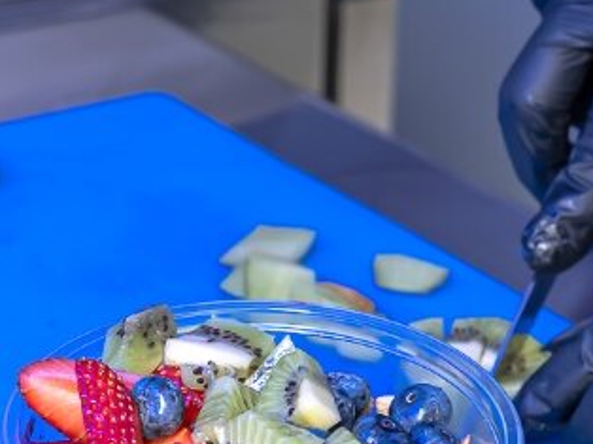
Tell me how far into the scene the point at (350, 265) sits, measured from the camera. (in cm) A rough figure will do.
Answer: 70 centimetres
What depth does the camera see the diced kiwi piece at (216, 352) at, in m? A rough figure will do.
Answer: 0.55 metres
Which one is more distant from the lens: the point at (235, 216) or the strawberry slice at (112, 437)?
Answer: The point at (235, 216)
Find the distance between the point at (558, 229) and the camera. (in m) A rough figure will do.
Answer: 0.64 metres
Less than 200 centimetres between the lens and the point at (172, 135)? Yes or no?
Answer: Yes
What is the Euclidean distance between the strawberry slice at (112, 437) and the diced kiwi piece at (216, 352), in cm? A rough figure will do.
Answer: 5 centimetres
